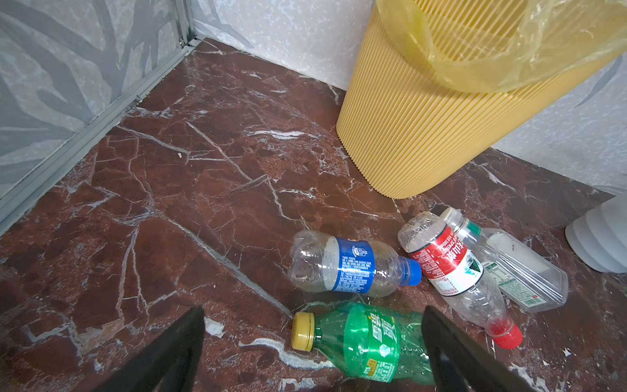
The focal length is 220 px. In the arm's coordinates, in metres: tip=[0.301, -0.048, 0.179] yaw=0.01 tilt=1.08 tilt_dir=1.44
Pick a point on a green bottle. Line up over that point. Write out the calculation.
Green bottle: at (371, 340)
Spot straight below the gripper: (268, 342)
Gap right in the image ≈ 0.086 m
Gap up in the image ≈ -0.001 m
Image right, in the arm's axes = (cos(yaw), sin(yaw)) = (cos(0.01), sin(0.01)) = (1.000, 0.010)
Image up, in the arm's axes = (-sin(yaw), cos(yaw)) = (-0.010, 1.000)
Move = gap right * image right + gap up * image up = 0.086 * (1.000, 0.010) + (-0.001) * (-0.010, 1.000) = (0.086, 0.000) m
Target = tip + move = (0.301, -0.048) + (0.086, 0.000) = (0.387, -0.048) m
Distance to move = sqrt(0.086^2 + 0.000^2) = 0.086 m
Lined up before moving (within 0.02 m)? 0.086 >= 0.02, so no
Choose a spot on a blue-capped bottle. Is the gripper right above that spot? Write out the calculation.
Blue-capped bottle: at (334, 264)
Spot straight below the gripper: (268, 342)
Gap right in the image ≈ 0.056 m
Gap up in the image ≈ 0.061 m
Image right, in the arm's axes = (cos(yaw), sin(yaw)) = (cos(0.01), sin(0.01)) = (1.000, 0.010)
Image up, in the arm's axes = (-sin(yaw), cos(yaw)) = (-0.010, 1.000)
Move = gap right * image right + gap up * image up = 0.056 * (1.000, 0.010) + 0.061 * (-0.010, 1.000) = (0.055, 0.062) m
Target = tip + move = (0.301, -0.048) + (0.055, 0.062) = (0.356, 0.014) m
Distance to move = sqrt(0.055^2 + 0.062^2) = 0.083 m
Lined up (within 0.02 m)? 0.083 >= 0.02, so no
